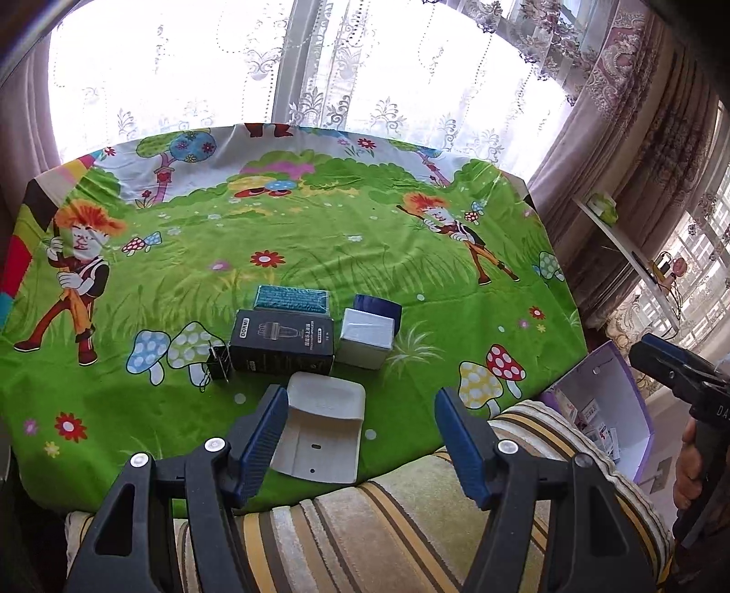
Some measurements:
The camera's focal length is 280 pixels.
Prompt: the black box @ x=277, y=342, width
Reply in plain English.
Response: In reality, the black box @ x=277, y=342 is 5.1 centimetres wide.

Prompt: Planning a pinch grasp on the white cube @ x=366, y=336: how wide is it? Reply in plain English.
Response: The true width of the white cube @ x=366, y=336 is 4.5 centimetres.

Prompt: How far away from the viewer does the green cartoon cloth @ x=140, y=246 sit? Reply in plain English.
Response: Along the camera's viewing axis, the green cartoon cloth @ x=140, y=246 is 28.5 centimetres out.

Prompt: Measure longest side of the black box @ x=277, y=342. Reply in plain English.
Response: The maximum extent of the black box @ x=277, y=342 is roughly 8.2 centimetres.

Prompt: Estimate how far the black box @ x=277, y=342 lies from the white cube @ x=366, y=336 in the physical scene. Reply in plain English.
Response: The white cube @ x=366, y=336 and the black box @ x=277, y=342 are 7.3 centimetres apart.

